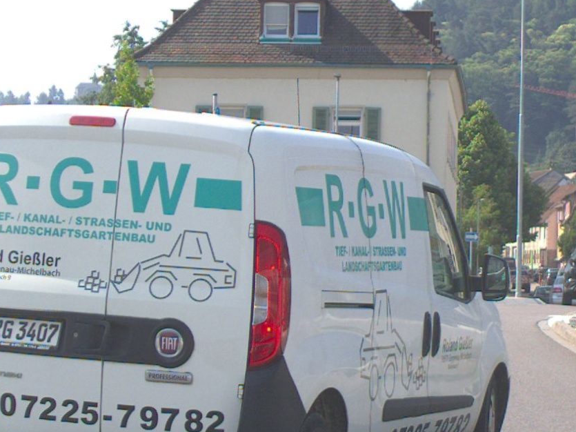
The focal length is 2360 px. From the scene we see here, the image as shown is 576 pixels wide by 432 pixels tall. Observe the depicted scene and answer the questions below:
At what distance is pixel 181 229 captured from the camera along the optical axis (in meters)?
9.07

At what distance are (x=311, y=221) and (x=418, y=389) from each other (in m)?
1.61

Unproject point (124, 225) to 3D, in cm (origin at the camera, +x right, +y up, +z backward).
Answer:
(-63, -3, -911)

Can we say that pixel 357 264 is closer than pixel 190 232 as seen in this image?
No

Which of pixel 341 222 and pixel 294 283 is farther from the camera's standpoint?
pixel 341 222

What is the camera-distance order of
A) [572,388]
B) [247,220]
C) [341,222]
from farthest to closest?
[572,388] > [341,222] > [247,220]

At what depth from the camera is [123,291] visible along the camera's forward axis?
9084 mm

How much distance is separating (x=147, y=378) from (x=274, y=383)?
0.50 metres

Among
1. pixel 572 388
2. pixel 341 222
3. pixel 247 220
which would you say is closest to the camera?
pixel 247 220

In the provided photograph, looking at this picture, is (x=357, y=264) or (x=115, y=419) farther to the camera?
(x=357, y=264)

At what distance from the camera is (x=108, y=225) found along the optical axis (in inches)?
360

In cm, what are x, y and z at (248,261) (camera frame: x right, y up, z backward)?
(-15, -17, -900)

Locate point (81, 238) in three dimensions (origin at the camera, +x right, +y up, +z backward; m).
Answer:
(-0.80, -0.09, -9.18)

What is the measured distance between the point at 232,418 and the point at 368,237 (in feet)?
4.68

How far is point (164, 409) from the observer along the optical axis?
907cm

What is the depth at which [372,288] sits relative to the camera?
10.1 metres

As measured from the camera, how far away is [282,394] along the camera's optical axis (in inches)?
357

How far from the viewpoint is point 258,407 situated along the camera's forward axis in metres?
9.06

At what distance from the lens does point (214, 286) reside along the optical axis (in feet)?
29.6

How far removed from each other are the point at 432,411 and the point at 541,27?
48.8 meters

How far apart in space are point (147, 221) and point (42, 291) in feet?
1.65

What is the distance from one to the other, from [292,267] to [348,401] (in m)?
0.86

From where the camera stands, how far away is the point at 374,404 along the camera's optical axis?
10.1 m
